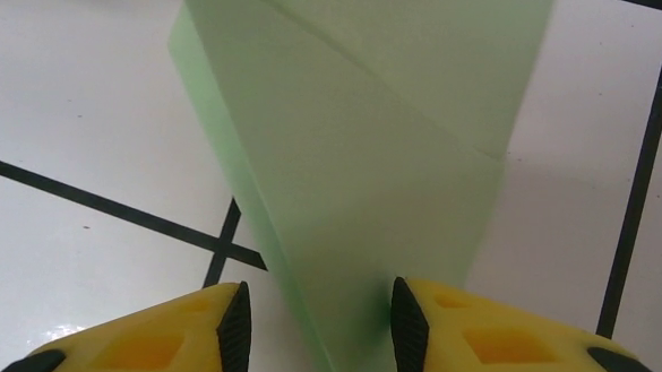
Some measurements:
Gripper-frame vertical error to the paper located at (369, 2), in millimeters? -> up: 51 mm
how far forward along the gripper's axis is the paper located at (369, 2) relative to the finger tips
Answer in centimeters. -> 6.2 cm
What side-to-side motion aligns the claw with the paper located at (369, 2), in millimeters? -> right: 14 mm
